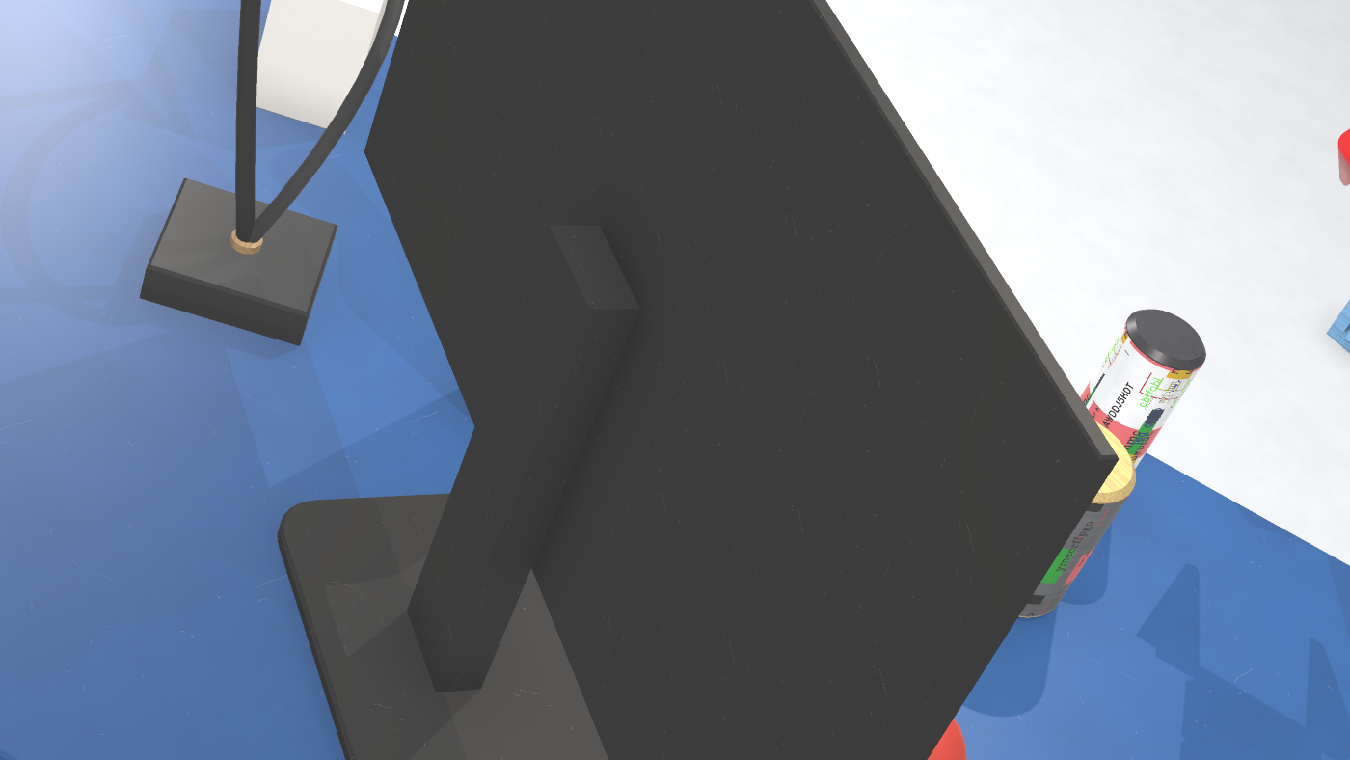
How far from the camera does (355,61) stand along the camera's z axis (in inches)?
56.99

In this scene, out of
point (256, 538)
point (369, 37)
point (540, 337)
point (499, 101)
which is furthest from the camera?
point (369, 37)

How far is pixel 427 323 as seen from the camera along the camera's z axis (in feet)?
4.524

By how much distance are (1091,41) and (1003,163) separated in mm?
404

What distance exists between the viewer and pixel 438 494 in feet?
4.142

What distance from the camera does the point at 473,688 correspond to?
1.168 meters

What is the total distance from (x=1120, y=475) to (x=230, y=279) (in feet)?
1.728

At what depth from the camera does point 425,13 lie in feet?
4.008

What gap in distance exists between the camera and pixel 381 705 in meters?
1.142

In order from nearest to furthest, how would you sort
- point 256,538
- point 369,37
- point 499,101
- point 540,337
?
point 540,337 → point 499,101 → point 256,538 → point 369,37

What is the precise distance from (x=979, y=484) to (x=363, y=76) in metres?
0.619

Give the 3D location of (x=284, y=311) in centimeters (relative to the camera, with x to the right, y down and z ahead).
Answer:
(-22.5, -4.0, 130.9)

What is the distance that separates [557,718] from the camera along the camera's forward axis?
3.849 feet

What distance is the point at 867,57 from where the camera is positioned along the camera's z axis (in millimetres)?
2962

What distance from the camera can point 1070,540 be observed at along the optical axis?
1309mm

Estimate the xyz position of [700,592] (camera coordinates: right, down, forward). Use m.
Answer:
(0.011, 0.090, 0.959)

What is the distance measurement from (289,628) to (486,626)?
0.112m

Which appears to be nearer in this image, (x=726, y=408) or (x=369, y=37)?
(x=726, y=408)

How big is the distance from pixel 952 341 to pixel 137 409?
0.605m

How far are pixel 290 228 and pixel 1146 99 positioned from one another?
1988mm

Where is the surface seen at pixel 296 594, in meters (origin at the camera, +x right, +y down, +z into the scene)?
(-0.198, 0.112, 1.183)

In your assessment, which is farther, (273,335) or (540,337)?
(273,335)

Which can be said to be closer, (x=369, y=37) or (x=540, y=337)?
(x=540, y=337)
